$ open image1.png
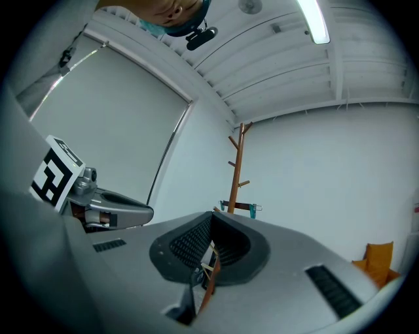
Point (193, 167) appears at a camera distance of 4 feet.
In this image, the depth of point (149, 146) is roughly 4 feet.
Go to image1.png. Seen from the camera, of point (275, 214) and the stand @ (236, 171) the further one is point (275, 214).
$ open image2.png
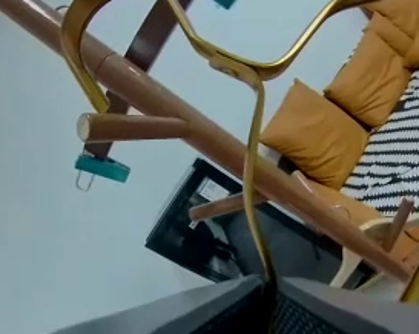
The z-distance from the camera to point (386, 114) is 3 feet.
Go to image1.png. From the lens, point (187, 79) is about 4 feet away.
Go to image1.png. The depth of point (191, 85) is 4 feet.
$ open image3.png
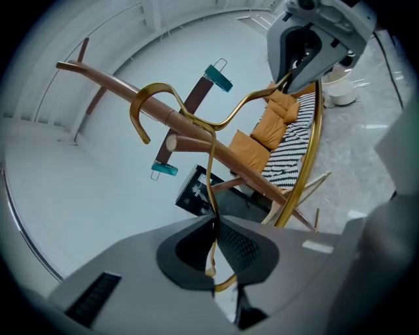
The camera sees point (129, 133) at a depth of 3 feet.
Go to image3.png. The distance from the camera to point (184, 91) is 3 feet.
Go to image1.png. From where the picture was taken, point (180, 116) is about 5 feet away.
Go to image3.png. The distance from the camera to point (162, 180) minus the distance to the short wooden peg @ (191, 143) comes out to 3 feet.
